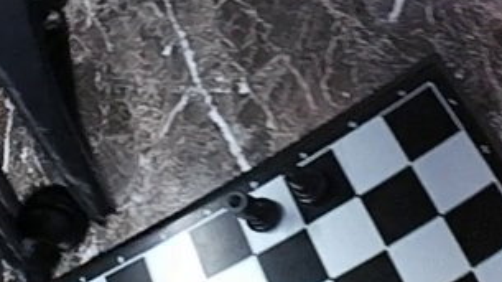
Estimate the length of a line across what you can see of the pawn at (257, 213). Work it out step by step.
Physical span ≈ 2.8 cm
Edge pixels: (228, 207), (279, 218)
Apparent span = √((279 - 228)² + (218 - 207)²) = 52 px
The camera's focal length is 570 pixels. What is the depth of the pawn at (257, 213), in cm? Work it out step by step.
Depth = focal length × physical span / apparent span = 570 × 2.8 / 52 = 30.7 cm
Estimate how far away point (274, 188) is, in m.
0.301
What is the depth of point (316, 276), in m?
0.268
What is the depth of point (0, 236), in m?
0.134
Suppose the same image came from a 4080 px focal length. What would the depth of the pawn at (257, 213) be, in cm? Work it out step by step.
Depth = focal length × physical span / apparent span = 4080 × 2.8 / 52 = 219.7 cm
